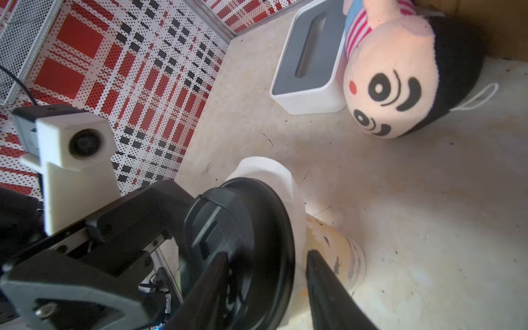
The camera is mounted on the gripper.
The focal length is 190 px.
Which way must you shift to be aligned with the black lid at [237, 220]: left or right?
left
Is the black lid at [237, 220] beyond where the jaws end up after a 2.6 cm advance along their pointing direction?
No.
